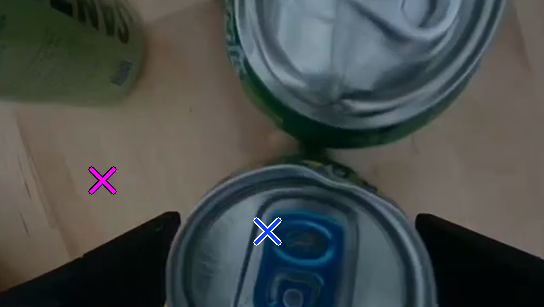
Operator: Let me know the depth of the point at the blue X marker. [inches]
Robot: about 2.7 inches
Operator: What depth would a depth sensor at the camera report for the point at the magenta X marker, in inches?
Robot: about 8.3 inches
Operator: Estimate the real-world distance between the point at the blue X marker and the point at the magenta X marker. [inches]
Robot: about 6.8 inches
